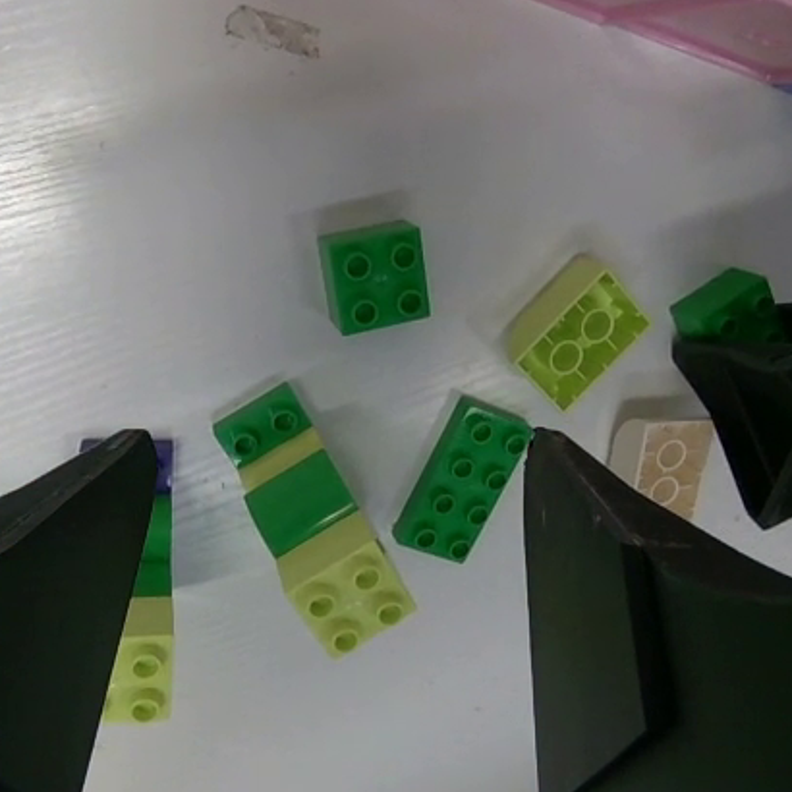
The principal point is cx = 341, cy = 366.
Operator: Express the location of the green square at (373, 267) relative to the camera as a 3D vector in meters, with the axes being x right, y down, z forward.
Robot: (0.010, -0.032, 0.250)
